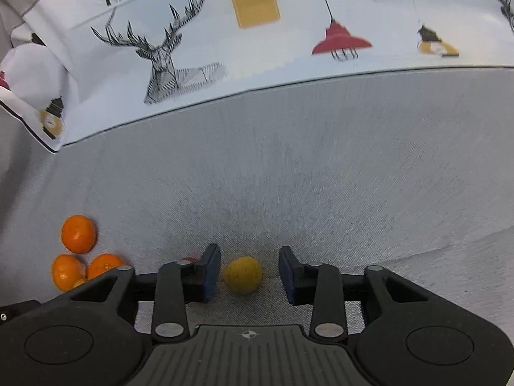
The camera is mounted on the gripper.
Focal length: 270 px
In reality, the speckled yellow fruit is 2.8 centimetres wide.
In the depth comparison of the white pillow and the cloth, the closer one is the cloth.
